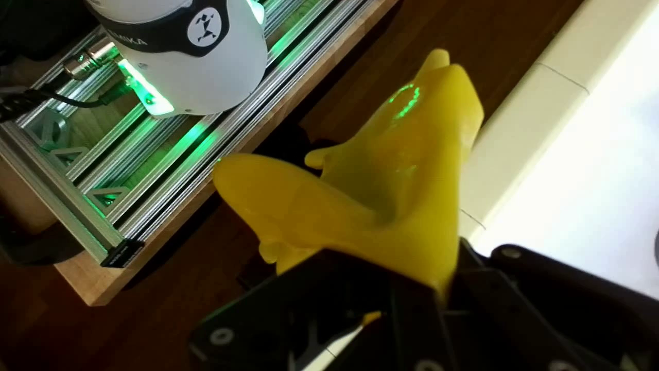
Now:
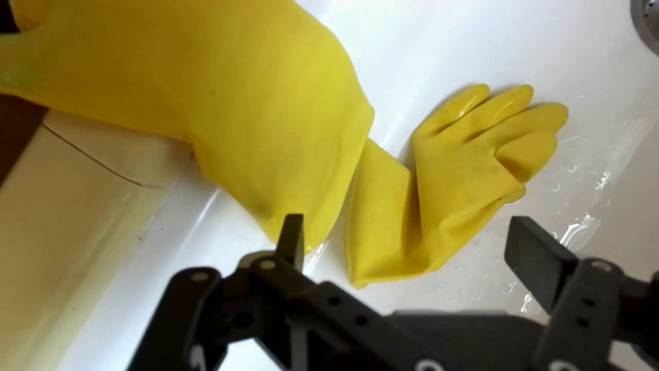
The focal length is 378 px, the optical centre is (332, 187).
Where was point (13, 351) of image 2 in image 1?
out of view
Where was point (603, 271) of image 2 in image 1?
on the gripper
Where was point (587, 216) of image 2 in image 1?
out of view
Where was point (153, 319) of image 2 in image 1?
on the gripper
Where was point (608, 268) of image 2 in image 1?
on the gripper
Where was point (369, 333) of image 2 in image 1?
on the gripper
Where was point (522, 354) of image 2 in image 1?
on the gripper
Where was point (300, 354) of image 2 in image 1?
on the gripper
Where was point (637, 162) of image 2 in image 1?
out of view
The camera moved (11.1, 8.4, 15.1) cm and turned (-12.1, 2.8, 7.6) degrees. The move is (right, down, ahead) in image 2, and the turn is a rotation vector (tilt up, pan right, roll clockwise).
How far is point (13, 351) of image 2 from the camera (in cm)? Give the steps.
Match in image 1: out of view, so can't triangulate
Depth by eye ≈ 15.7 cm
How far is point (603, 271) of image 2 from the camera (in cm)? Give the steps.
Match in image 1: it moves with the camera, so can't triangulate
Depth by eye ≈ 11.2 cm
